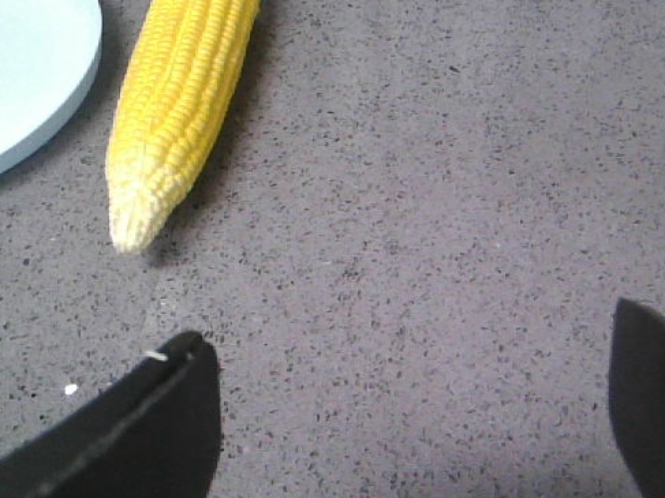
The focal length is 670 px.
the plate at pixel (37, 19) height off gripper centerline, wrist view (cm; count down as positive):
-2.7
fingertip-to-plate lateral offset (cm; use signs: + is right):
-21.5
